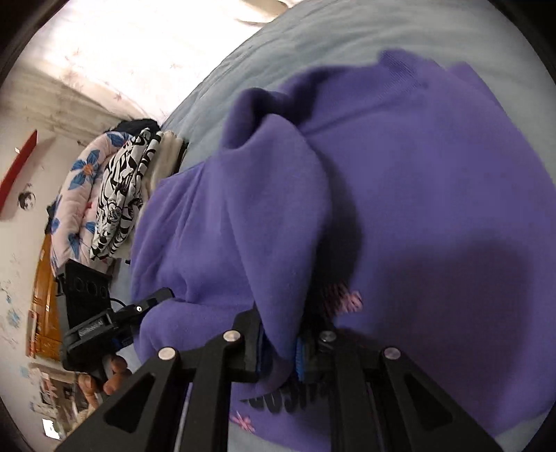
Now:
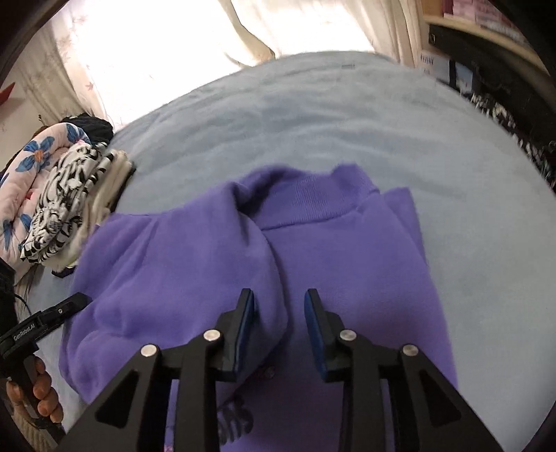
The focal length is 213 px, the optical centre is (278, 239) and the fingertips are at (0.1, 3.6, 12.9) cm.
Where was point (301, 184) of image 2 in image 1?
[348, 78]
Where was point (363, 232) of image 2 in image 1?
[430, 110]
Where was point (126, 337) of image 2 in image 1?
[191, 302]
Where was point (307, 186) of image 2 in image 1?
[356, 78]
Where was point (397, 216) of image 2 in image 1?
[469, 84]
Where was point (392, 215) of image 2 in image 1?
[463, 83]
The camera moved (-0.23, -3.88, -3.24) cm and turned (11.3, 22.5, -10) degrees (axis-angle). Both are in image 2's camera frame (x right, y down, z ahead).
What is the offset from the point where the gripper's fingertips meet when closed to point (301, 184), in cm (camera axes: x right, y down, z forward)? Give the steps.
Match in image 1: (348, 78)
Lens distortion: too large to triangulate
Depth by eye ≈ 19.7 cm
Right of the camera = (x - centre x) * depth / focal length = (301 - 278) * 19.7 / 213 = 2.1 cm
Down from the camera = (y - centre y) * depth / focal length = (184 - 239) * 19.7 / 213 = -5.1 cm
Offset = (right, down, depth) - fingertips = (2.1, -5.1, 19.7) - (0.1, 3.6, 12.9) = (2.0, -8.7, 6.8) cm
Between the fingers? no
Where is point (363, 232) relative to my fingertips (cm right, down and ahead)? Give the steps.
Match in image 1: (430, 110)
Lens distortion: too large to triangulate
Depth by eye ≈ 16.2 cm
Right of the camera ≈ 6.8 cm
Down from the camera ≈ -0.6 cm
Offset = (right, down, depth) - fingertips = (6.8, -0.6, 16.2) - (0.1, 3.6, 12.9) = (6.7, -4.2, 3.3) cm
Between the fingers? no
